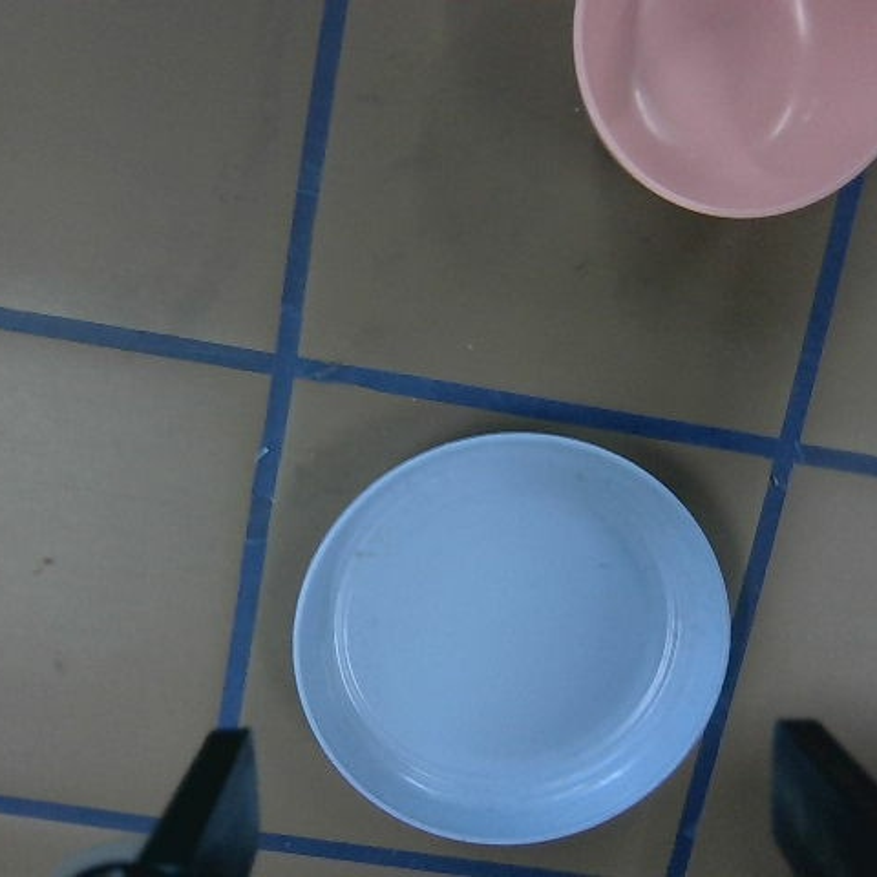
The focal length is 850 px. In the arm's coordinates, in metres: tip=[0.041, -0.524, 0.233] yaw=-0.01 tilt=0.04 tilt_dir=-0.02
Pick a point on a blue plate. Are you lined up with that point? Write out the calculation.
Blue plate: pixel (510, 636)
Spot straight below the gripper: (450, 505)
Offset right in the image ~ 0.028 m
Offset up in the image ~ -0.067 m
Image right, in the arm's axes = (cos(yaw), sin(yaw)) = (cos(-0.01), sin(-0.01)) = (1.000, -0.010)
Image up, in the arm's axes = (-sin(yaw), cos(yaw)) = (0.010, 1.000)
Move = offset right * image right + offset up * image up = 0.028 * (1.000, -0.010) + (-0.067) * (0.010, 1.000) = (0.027, -0.067) m
Goal = tip + move = (0.041, -0.524) + (0.027, -0.067) = (0.068, -0.591) m
Length of the move = sqrt(0.027**2 + (-0.067)**2) = 0.072 m
Lined up (within 0.02 m)? 0.072 >= 0.02, so no
